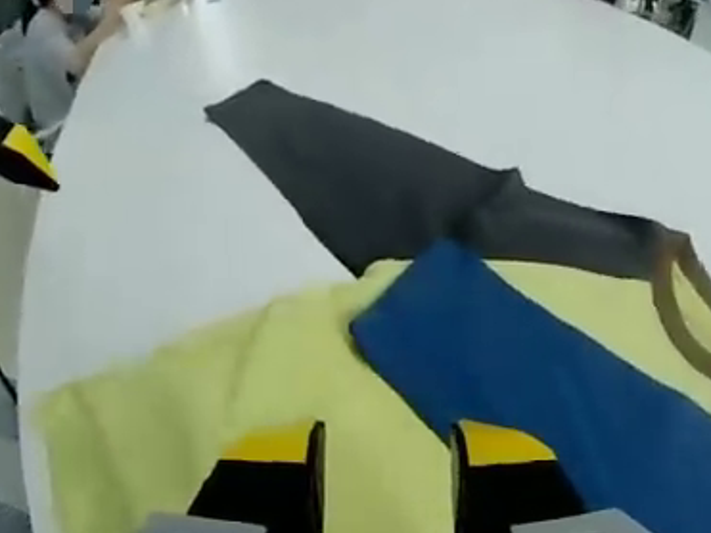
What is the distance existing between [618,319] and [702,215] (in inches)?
6.31

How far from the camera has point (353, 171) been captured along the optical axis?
313 millimetres

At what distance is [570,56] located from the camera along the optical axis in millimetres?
458

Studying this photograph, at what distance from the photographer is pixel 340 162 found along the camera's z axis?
1.062 ft

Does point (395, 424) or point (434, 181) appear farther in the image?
point (434, 181)

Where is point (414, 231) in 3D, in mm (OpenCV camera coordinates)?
(39, -23, 265)

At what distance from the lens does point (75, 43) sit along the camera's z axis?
830mm

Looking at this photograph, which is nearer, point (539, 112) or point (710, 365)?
point (710, 365)

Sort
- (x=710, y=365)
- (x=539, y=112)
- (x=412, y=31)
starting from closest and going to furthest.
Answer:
(x=710, y=365) → (x=539, y=112) → (x=412, y=31)

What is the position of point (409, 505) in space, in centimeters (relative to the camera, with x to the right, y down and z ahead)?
(2.2, 10.7, 15.8)

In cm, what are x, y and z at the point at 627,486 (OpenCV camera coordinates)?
(12.7, 10.8, 14.1)

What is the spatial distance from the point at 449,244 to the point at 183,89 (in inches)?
17.31

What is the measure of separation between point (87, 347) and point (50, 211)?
0.688ft

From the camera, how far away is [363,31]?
0.549 m

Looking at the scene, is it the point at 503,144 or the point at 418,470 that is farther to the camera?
the point at 503,144

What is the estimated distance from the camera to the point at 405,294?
22.4cm

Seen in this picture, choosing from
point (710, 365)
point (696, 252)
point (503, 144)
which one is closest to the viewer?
point (710, 365)

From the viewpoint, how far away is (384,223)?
272mm

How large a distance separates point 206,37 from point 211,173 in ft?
1.624

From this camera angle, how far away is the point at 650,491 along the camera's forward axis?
13.5cm

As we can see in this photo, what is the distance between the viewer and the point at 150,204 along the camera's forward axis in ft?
1.048

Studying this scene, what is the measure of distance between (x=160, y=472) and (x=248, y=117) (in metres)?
0.339

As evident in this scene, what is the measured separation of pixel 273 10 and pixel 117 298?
0.717 metres
